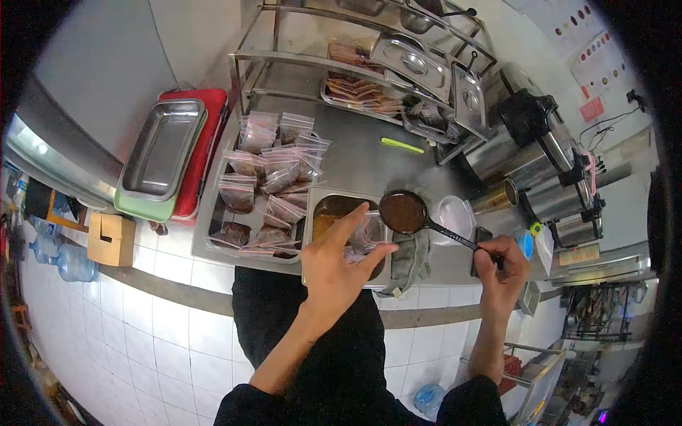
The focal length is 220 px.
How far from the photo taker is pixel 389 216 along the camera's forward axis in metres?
0.200

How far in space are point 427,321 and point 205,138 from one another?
5.520ft

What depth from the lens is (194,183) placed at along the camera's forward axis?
1.352ft

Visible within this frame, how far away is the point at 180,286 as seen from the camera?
1033 mm

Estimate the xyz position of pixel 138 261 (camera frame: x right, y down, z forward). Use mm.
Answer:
(-1242, 262, 961)

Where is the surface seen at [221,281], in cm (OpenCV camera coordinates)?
(-65.2, 35.7, 112.8)

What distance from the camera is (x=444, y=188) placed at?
0.573 metres

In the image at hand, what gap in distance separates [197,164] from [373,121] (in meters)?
0.519

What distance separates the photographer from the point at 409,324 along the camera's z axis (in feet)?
4.432

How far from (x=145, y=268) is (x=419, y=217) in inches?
58.96

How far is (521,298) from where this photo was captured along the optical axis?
130.0cm

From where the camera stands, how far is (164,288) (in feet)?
3.278

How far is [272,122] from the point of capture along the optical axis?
436 mm

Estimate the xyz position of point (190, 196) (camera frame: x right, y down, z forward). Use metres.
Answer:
(-0.318, -0.053, 0.412)

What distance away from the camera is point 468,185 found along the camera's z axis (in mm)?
557
